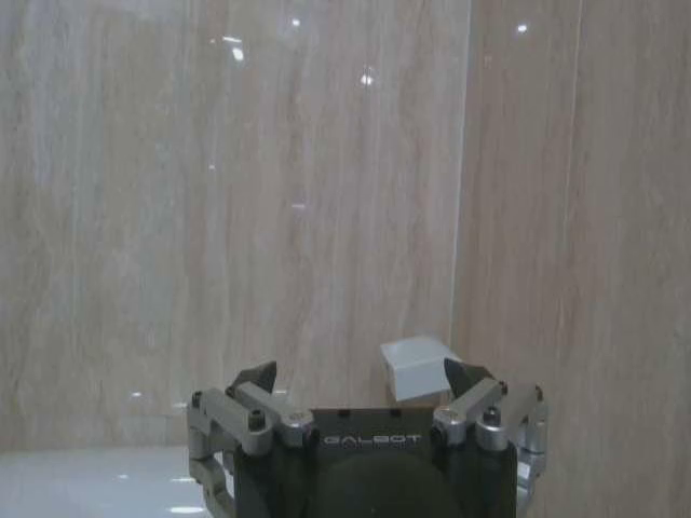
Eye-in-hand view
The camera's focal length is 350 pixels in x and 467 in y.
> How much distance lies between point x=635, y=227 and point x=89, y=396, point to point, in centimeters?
~65.0 cm
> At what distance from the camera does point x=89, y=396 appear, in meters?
~0.472 m
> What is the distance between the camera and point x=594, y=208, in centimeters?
~36.2 cm
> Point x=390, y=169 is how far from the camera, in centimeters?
~55.5 cm
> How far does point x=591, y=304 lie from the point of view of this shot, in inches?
~14.2 in
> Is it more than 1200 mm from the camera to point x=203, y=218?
No
